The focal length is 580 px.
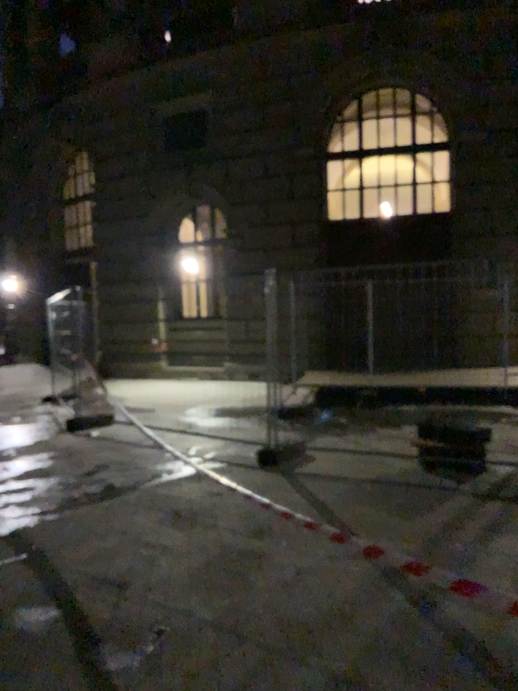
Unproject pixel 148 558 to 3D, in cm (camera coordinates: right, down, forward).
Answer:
(-66, 133, 350)

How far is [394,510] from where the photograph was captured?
4.34m

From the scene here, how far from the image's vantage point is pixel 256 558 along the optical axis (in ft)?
11.4

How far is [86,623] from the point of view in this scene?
9.03 ft

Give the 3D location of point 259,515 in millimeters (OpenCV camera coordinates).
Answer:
(8, 1307, 4277)

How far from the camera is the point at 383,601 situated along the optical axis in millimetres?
2943

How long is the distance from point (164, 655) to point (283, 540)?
4.66ft

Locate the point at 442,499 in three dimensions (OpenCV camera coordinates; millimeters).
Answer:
(1435, 1255, 4516)

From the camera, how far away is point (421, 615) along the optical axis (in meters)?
2.81

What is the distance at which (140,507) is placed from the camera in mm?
4453

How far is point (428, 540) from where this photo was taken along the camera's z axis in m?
3.83

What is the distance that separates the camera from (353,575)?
3.26 m

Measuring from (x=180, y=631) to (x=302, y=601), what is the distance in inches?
25.1

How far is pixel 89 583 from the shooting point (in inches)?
125
